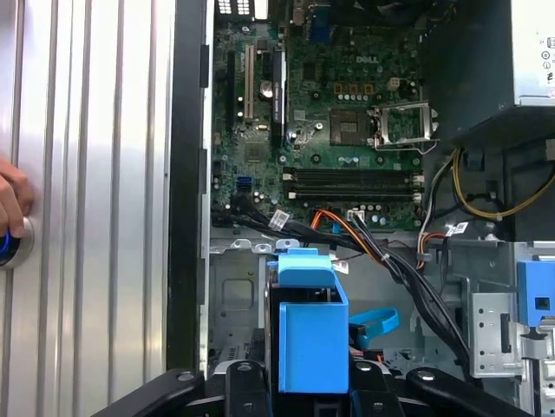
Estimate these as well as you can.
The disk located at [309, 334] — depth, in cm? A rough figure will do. It's about 11 centimetres away.
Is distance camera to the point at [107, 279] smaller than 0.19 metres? No.
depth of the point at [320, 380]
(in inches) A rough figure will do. Its depth is about 4 inches.
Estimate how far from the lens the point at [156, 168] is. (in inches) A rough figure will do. Approximately 16 inches.
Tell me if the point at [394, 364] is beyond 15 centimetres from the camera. Yes.
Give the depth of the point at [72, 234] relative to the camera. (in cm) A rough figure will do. Maybe 40 centimetres.
